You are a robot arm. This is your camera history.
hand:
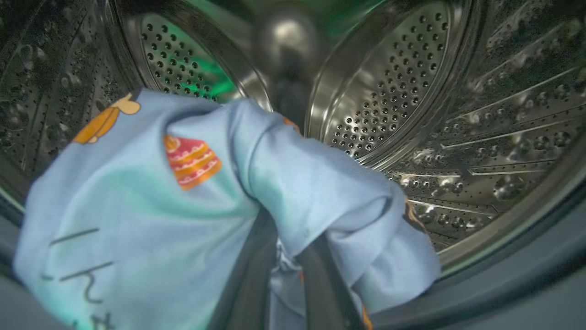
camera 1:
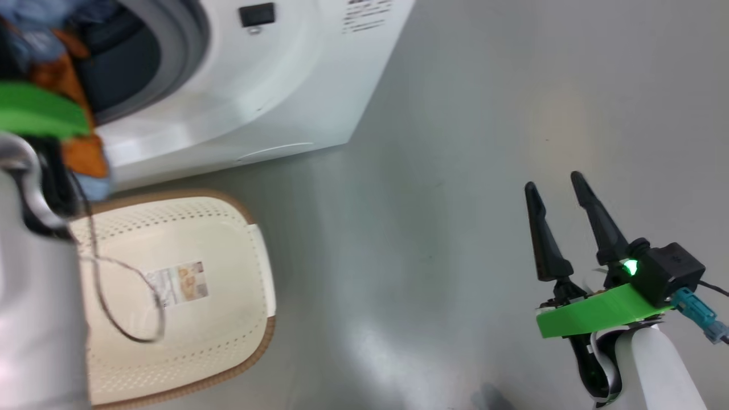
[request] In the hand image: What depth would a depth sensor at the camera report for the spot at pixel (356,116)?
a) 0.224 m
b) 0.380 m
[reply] b) 0.380 m
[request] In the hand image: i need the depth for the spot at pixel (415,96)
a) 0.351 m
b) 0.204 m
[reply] a) 0.351 m
